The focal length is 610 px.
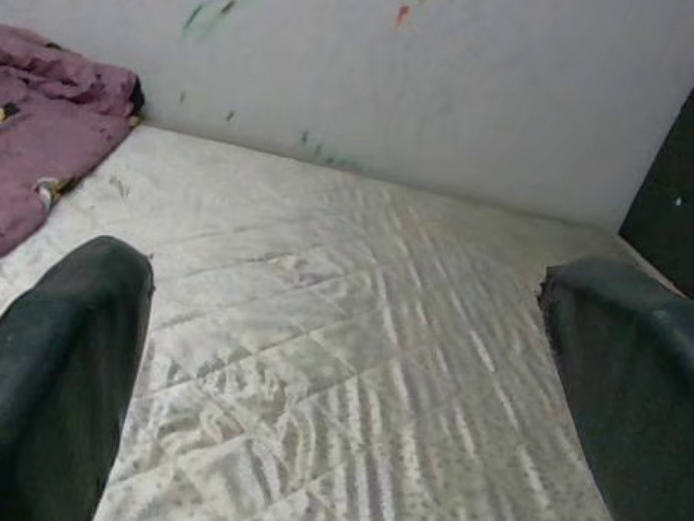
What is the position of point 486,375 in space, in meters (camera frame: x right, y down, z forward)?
(0.192, 0.160, 0.861)

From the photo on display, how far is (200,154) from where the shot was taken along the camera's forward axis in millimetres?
1301

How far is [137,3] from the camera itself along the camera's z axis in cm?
127.3

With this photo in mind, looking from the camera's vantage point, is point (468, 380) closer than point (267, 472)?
No

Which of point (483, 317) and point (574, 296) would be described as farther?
point (483, 317)

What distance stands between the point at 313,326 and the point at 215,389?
199 mm

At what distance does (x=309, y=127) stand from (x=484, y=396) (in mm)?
828

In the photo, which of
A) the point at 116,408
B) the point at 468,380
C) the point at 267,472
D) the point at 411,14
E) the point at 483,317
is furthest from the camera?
the point at 411,14

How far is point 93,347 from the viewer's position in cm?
7.3

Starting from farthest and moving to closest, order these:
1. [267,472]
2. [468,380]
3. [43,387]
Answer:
[468,380]
[267,472]
[43,387]

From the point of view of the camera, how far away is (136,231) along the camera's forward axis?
939mm

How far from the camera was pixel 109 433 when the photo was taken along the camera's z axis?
0.084 m

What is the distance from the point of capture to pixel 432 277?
108.6cm

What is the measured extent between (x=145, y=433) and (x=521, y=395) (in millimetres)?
505

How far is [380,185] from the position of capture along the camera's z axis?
1433 millimetres

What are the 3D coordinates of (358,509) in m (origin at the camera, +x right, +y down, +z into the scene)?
(0.010, 0.240, 0.592)

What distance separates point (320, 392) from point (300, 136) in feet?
2.758

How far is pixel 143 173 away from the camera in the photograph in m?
1.130

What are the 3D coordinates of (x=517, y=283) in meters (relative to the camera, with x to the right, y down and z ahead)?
(0.317, 0.043, 1.164)

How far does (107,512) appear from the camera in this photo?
1.674 feet

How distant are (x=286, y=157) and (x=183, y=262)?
2.027 ft

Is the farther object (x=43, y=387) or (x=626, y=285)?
(x=626, y=285)

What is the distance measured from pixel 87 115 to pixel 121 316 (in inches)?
50.30
